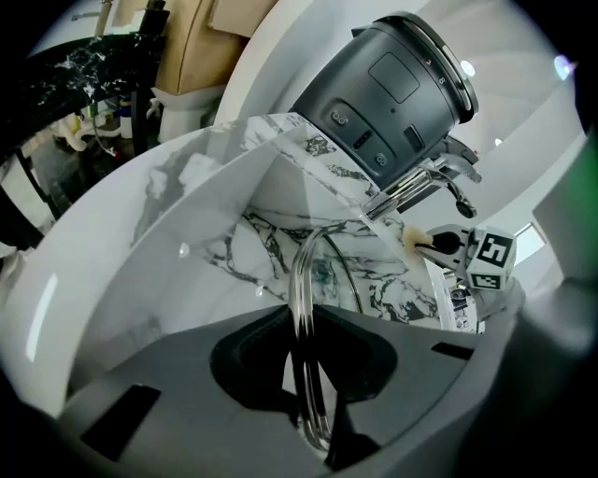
Of the spot at pixel x=311, y=329 and the spot at pixel x=372, y=300, which sits deeper in the scene?
The spot at pixel x=372, y=300 is more distant.
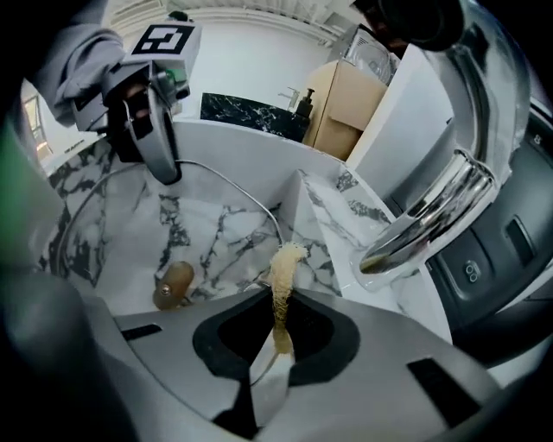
Of the marble sink seen at x=346, y=207 and the spot at pixel x=184, y=320, which sits deeper in the scene?
The marble sink seen at x=346, y=207 is more distant.
